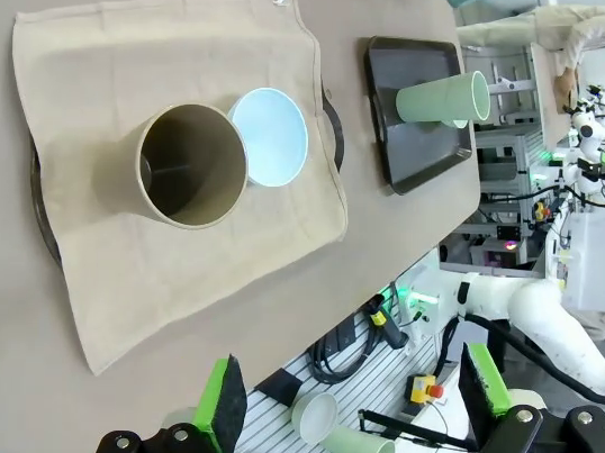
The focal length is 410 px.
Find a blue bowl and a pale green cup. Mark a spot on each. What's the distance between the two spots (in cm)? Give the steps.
Blue bowl: pixel (268, 118), depth ≈ 44.8 cm
Pale green cup: pixel (455, 99), depth ≈ 64.7 cm
Offset across the image ≈ 29.6 cm
Depth offset = 64.7 - 44.8 = 19.9 cm
Total distance = sqrt(offset across the image^2 + depth offset^2) = sqrt(29.6^2 + 19.9^2) = 35.7 cm
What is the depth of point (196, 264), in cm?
43.5
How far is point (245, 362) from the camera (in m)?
0.505
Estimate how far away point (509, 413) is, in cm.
9.0
